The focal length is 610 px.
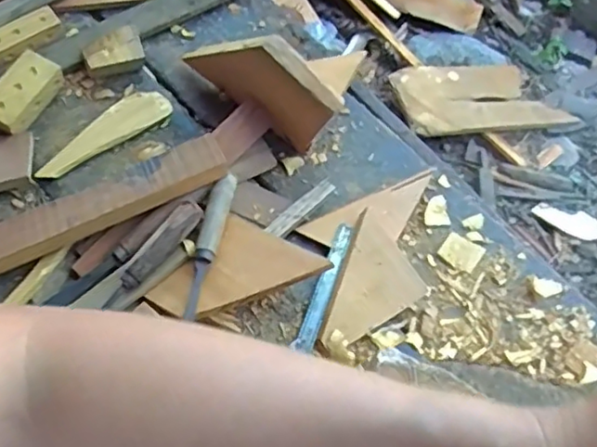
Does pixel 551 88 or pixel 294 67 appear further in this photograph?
pixel 551 88

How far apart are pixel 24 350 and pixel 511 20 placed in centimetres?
171.3

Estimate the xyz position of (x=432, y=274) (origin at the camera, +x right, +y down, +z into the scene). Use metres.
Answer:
(0.167, 0.063, 0.776)

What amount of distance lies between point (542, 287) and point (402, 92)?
79.0 cm

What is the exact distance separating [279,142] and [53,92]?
1.003ft

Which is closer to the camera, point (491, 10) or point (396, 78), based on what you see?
point (396, 78)

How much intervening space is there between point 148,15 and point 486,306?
623mm

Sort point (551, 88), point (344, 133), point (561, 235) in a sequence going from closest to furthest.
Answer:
point (344, 133)
point (561, 235)
point (551, 88)

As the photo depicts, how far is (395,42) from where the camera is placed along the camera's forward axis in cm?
158.9

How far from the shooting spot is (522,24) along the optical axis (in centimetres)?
170.2

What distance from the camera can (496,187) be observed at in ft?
4.888

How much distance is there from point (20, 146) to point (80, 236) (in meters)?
0.165

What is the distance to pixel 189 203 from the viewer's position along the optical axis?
2.343 feet

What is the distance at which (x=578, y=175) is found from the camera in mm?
1508

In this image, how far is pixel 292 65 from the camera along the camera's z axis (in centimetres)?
72.2

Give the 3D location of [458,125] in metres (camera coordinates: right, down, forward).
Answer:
(0.378, -0.232, 1.469)

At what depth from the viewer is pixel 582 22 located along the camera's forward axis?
5.478 ft

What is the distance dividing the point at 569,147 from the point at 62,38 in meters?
1.243

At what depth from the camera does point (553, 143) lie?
157.3cm

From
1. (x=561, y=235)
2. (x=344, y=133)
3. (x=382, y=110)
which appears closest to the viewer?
(x=344, y=133)

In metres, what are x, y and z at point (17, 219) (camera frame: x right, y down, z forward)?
(-0.339, -0.005, 0.725)

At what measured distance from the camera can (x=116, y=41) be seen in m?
0.815

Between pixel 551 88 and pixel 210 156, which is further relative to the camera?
pixel 551 88
